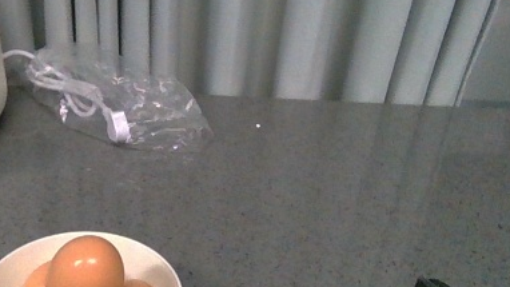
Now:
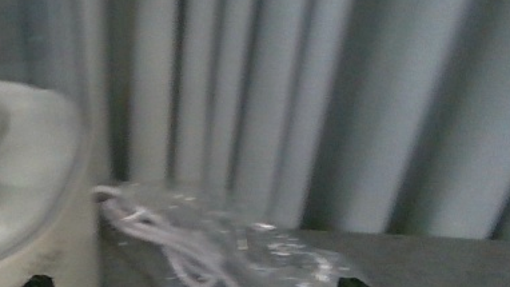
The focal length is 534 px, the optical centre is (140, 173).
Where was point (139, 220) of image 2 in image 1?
[48, 76]
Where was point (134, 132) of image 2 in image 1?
[46, 13]
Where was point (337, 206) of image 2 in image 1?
[203, 76]
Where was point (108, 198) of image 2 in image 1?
[27, 60]
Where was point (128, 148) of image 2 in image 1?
[44, 28]
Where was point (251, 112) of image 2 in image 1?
out of view
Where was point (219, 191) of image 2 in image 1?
[108, 57]
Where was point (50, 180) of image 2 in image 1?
out of view
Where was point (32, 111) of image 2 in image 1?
out of view
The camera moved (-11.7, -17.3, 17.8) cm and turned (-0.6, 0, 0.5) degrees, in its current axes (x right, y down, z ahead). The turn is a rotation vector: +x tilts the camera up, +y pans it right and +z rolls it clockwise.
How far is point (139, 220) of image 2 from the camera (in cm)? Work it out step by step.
Match in image 1: (48, 76)
Lens distortion: small
Without the rotation = (48, 76) rotated by (0.6, 0, -0.5) degrees = (47, 71)
Disparity in y = 71 - 220 = -149 px
Pixels from centre = 71 - 173 = -102 px
Depth = (focal length * move down - pixels from centre * move ahead) / disparity = (534 * (-17.3) - (-102) * 17.8) / (-149) = (-9238.2 - (-1815.6)) / (-149) = -7422.6 / (-149) = 49.8 cm
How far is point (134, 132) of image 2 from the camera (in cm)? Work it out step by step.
Match in image 1: (46, 13)
Lens distortion: small
Without the rotation = (46, 13) rotated by (0.6, 0, -0.5) degrees = (44, 8)
Disparity in y = 8 - 132 = -124 px
Pixels from centre = 8 - 173 = -165 px
Depth = (focal length * move down - pixels from centre * move ahead) / disparity = (534 * (-17.3) - (-165) * 17.8) / (-124) = (-9238.2 - (-2937)) / (-124) = -6301.2 / (-124) = 50.8 cm
